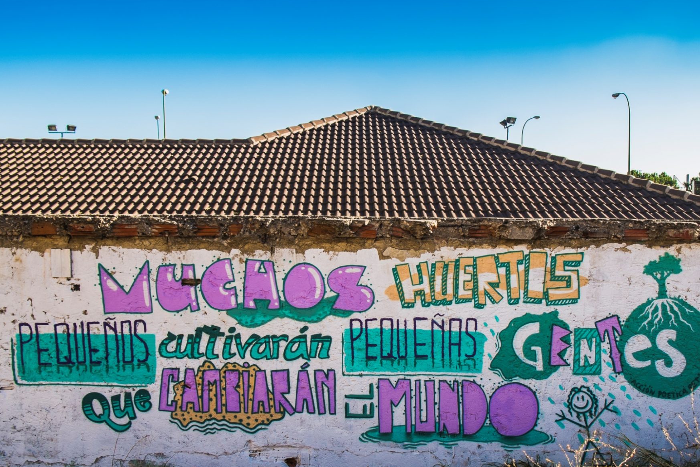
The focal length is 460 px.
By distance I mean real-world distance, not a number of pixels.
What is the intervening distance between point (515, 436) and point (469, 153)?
18.4 ft

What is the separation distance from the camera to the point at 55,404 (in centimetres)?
477

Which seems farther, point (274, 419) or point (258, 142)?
point (258, 142)

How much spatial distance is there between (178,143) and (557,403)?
844 centimetres

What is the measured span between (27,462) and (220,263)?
283 centimetres

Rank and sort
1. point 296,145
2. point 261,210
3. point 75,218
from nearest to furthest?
1. point 75,218
2. point 261,210
3. point 296,145

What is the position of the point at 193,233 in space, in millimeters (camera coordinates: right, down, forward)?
(-1571, 0, 4685)

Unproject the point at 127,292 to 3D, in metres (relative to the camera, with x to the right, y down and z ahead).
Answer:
(-2.27, 0.60, 4.76)

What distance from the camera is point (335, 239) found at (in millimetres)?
4754

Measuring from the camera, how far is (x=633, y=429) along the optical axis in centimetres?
469

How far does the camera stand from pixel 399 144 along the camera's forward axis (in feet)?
30.7

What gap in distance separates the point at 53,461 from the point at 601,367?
5681 mm

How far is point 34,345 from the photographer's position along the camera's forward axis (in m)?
4.76

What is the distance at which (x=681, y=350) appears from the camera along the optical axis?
15.4 feet

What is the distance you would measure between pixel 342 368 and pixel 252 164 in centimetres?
476

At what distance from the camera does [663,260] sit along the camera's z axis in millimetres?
4714

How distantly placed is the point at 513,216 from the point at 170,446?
197 inches

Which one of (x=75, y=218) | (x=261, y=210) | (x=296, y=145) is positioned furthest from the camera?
(x=296, y=145)

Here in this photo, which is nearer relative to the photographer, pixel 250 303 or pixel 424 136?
pixel 250 303

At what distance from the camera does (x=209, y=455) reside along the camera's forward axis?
4.74 metres

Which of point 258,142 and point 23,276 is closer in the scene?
point 23,276

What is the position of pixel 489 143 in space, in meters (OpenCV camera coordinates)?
(2.91, -1.87, 9.59)

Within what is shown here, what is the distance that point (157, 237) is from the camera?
4759 mm
